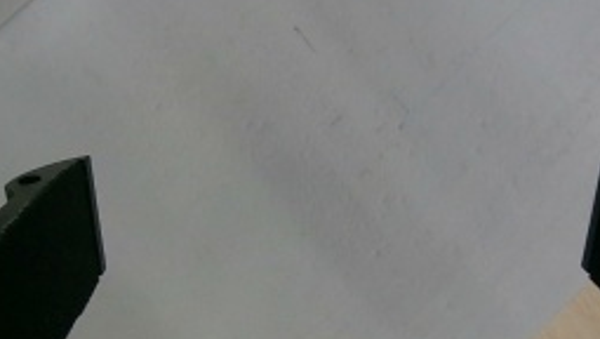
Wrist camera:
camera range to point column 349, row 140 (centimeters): 23.7
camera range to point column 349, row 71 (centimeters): 23.4
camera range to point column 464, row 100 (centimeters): 24.2
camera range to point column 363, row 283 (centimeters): 24.3
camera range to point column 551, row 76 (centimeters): 24.7
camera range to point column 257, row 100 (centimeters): 23.0
